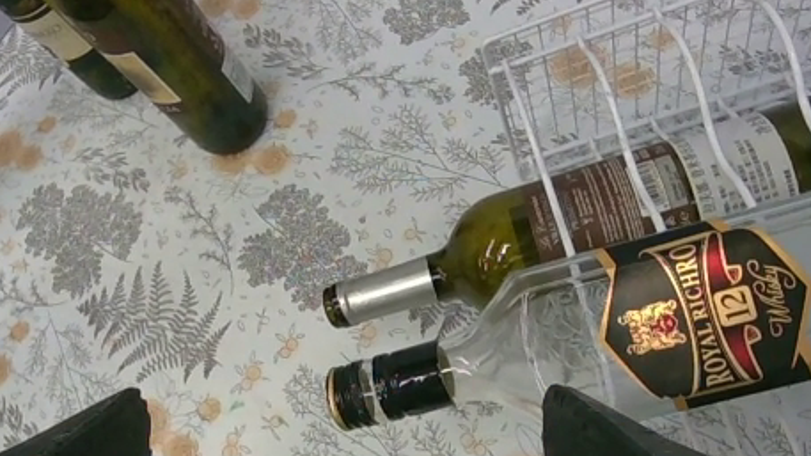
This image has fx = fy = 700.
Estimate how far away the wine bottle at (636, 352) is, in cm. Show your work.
Physical size ≈ 6.2 cm
Edge pixels: (610, 246), (652, 415)
Size in pixels = √((652 − 610)² + (415 − 246)²) = 174 px
Distance from the camera = focal length × physical size ÷ size in pixels = 700 × 6.2 ÷ 174 = 24.9 cm
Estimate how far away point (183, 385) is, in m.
0.545
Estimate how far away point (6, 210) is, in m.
0.683
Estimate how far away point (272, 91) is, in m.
0.610
